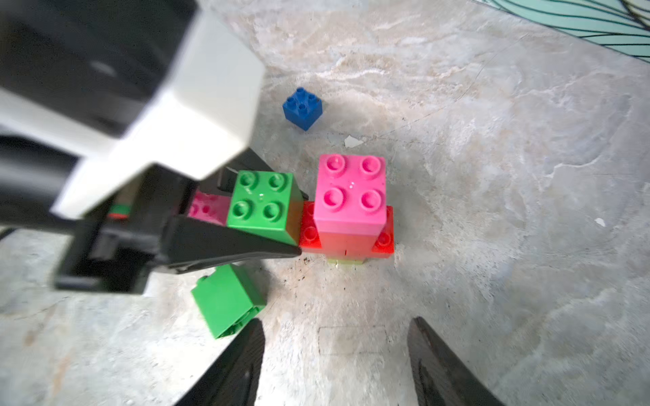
Which wording, farther from or closer to, turns 'the pink brick located at (352, 190) is ___ the lens than the blue brick located at (302, 107)' into a correct statement?
a: farther from
b: closer to
-> b: closer to
For a time-of-flight sensor at the lens, would the pink brick located at (352, 190) or the blue brick located at (302, 107) return its echo earlier? Pick the blue brick located at (302, 107) or the pink brick located at (352, 190).
a: the pink brick
b: the blue brick
-> a: the pink brick
